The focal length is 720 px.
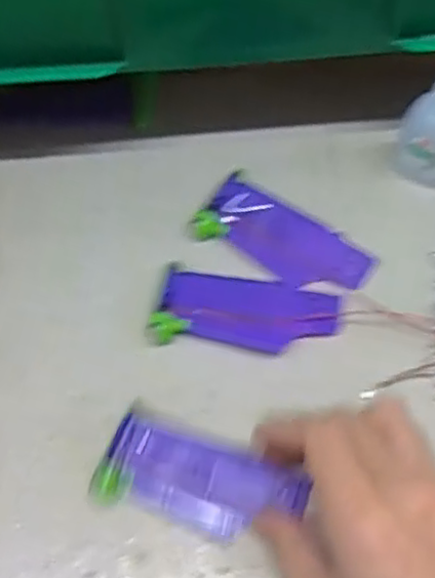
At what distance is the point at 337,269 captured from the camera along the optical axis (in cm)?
36.0

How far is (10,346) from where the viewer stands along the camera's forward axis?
341 millimetres

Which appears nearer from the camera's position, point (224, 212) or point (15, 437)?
point (15, 437)

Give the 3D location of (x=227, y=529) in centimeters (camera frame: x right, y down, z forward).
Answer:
(0.4, 10.4, 30.5)

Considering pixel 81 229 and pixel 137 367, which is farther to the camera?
pixel 81 229

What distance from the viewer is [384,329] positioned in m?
0.346

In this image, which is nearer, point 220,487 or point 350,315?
point 220,487

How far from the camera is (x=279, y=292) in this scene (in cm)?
35.6

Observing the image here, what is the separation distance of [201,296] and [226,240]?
3.4cm

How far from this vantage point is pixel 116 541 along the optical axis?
0.993ft

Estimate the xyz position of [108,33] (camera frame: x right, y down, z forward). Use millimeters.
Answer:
(-53, -124, 353)

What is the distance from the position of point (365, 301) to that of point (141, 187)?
0.130 m

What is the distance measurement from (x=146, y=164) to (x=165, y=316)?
0.089 meters

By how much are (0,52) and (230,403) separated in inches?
7.82

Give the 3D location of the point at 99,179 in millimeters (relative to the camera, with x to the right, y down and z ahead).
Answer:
(-62, -58, 381)

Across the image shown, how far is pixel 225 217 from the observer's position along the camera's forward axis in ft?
1.209

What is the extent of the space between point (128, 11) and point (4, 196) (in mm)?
113

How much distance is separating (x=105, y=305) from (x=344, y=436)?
142mm

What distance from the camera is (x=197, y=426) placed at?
32.3 cm

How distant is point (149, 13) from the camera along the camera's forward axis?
355mm

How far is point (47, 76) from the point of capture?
0.332m
